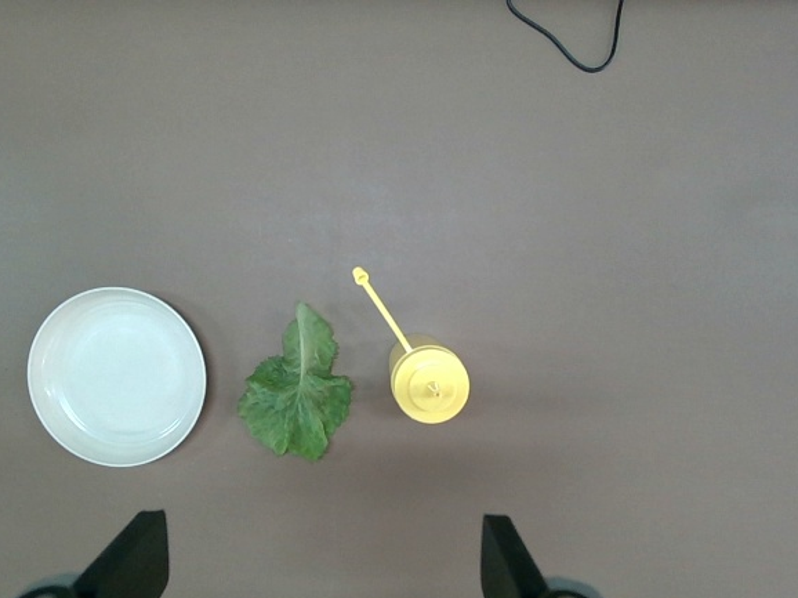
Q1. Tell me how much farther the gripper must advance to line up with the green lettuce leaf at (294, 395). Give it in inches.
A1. 16.4in

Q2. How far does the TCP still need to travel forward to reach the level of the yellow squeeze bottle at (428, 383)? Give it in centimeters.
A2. 26.2cm

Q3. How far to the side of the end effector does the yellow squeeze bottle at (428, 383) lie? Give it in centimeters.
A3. Right by 6.4cm

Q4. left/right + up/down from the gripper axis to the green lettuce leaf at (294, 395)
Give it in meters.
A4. Left by 0.062m, then down by 0.056m

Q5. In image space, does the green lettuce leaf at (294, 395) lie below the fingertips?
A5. No

